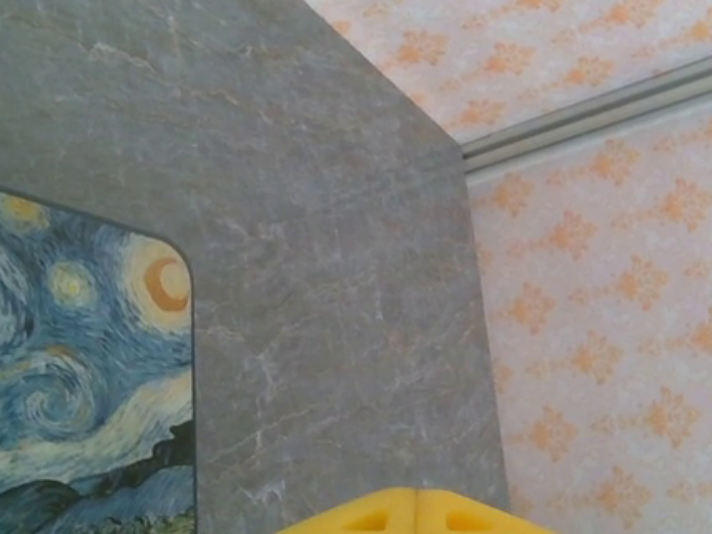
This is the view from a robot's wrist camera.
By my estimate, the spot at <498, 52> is 63.7 centimetres from the camera.
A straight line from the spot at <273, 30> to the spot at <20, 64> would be 21.7 centimetres long.
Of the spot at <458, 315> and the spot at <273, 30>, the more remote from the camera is the spot at <458, 315>.
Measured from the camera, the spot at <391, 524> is 7.8 centimetres away.
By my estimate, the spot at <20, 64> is 29.7 centimetres from the camera.
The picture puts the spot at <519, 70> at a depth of 66.6 centimetres.
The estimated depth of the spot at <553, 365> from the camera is 70.2 centimetres.
